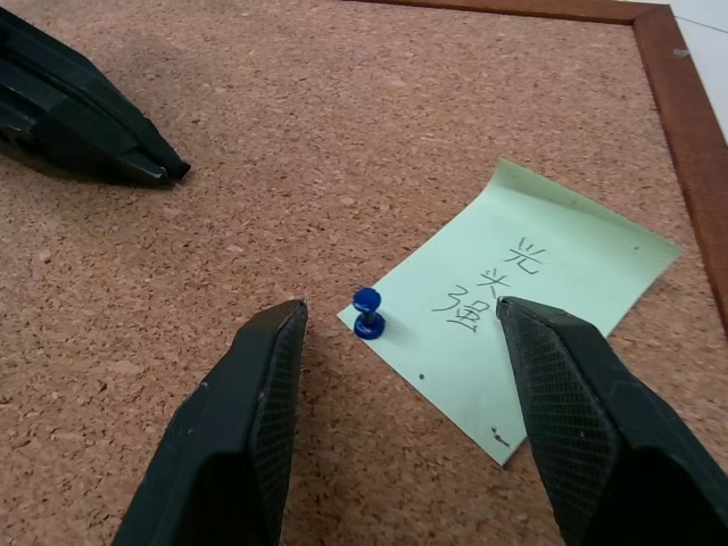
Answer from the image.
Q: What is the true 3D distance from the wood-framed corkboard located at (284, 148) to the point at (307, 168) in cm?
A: 1.3 cm
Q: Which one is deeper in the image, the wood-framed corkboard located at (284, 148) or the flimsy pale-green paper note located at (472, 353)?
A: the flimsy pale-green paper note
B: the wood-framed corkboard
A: B
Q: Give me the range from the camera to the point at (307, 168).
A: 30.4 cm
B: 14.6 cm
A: B
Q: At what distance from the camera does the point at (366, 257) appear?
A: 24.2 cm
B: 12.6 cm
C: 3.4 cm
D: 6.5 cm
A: B
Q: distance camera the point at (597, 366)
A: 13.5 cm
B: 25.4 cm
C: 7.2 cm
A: C
